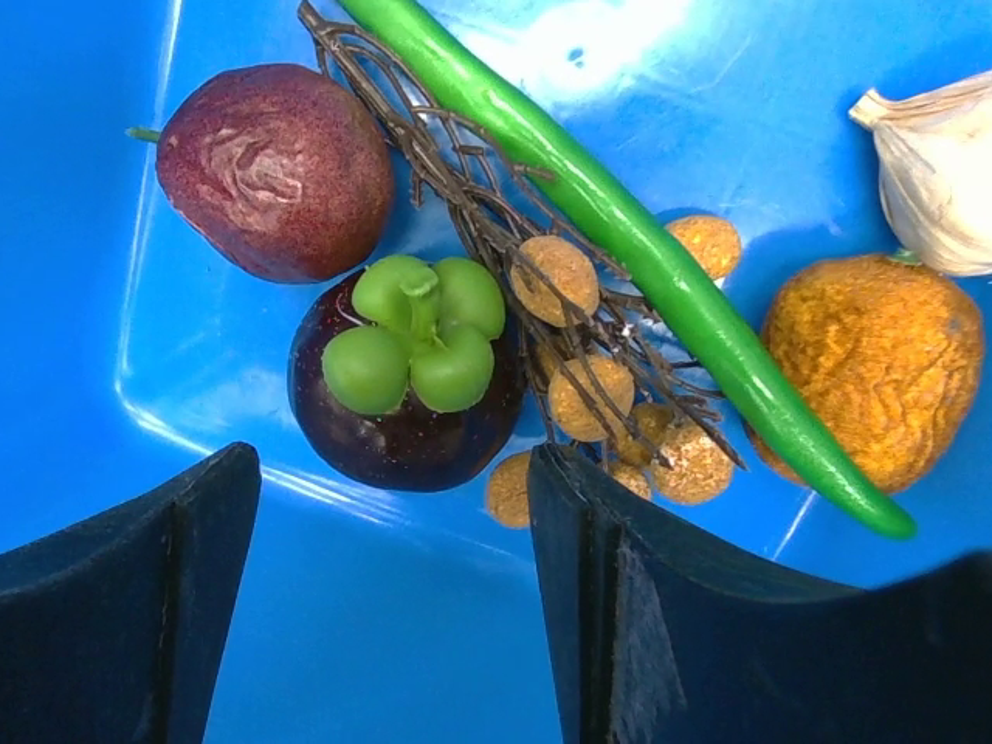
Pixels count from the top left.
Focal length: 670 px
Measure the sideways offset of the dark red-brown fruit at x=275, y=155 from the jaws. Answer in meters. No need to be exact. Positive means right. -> -0.03
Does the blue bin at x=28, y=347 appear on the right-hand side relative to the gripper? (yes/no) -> no
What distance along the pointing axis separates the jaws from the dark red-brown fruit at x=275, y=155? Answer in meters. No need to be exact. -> 0.06
